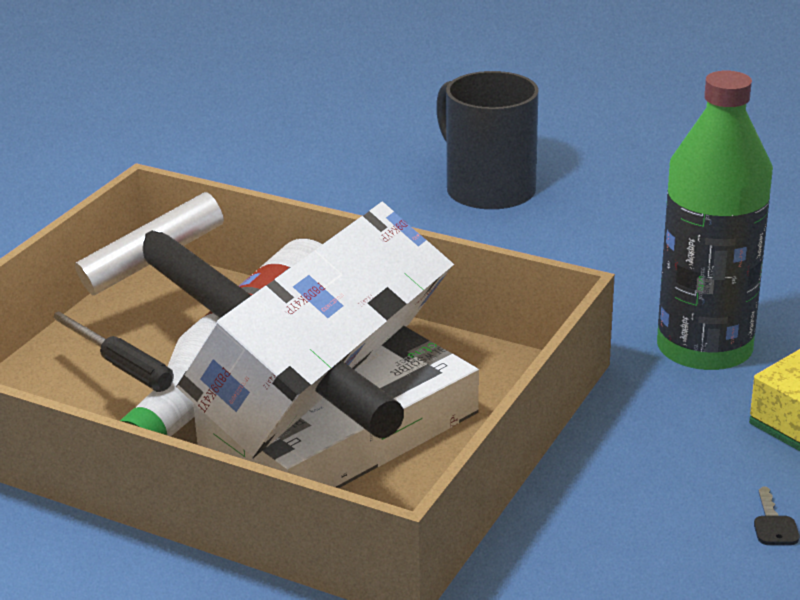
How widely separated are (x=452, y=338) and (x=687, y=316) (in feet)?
0.562

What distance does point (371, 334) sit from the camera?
105.6 cm

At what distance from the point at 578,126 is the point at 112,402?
0.566 m

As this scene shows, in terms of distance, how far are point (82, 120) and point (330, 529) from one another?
2.349ft

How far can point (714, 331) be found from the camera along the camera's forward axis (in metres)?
1.160

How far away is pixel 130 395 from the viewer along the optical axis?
1159 mm

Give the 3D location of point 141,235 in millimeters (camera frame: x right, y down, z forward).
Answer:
(-186, -46, 1196)

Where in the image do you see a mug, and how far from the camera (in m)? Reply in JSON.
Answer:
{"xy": [490, 138], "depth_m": 1.354}

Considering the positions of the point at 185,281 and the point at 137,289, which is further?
the point at 137,289

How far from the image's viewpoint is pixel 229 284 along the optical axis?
112.0 cm

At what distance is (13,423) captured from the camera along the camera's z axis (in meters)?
1.046

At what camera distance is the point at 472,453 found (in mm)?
973

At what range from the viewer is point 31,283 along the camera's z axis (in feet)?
3.967

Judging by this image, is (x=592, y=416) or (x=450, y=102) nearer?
(x=592, y=416)

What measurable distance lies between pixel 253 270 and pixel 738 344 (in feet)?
1.235

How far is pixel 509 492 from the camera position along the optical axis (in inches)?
41.32

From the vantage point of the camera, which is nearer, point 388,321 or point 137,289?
point 388,321

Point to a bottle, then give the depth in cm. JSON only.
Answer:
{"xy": [715, 233], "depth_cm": 112.1}

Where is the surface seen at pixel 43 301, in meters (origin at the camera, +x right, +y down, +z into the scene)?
(-0.263, 0.001, 1.227)
